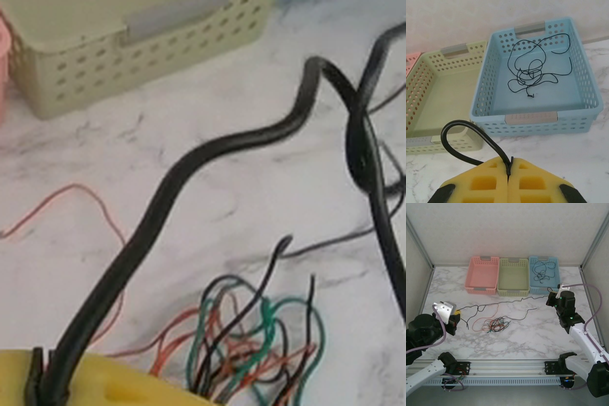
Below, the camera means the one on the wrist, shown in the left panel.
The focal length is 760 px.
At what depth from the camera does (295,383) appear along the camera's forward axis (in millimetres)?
449

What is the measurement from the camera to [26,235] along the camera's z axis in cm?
47.9

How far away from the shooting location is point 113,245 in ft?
1.594

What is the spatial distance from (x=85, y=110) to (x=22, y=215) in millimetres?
102

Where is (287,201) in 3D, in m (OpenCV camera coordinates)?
(0.053, -0.001, 0.525)

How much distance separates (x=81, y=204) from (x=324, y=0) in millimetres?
288

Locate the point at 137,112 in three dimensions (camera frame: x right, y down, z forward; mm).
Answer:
(-48, -66, 553)

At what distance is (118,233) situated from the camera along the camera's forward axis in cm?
48.9

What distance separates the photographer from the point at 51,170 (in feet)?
1.678

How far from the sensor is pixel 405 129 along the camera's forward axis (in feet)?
1.896

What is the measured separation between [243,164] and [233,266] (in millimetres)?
82

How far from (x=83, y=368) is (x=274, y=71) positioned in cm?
52.7

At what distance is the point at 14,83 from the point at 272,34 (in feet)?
0.693

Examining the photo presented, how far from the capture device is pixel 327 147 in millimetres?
558

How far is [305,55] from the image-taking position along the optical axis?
24.07 inches

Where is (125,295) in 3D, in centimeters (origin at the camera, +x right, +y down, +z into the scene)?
(-4.7, 5.6, 46.6)

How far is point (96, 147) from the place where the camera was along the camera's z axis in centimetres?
52.8
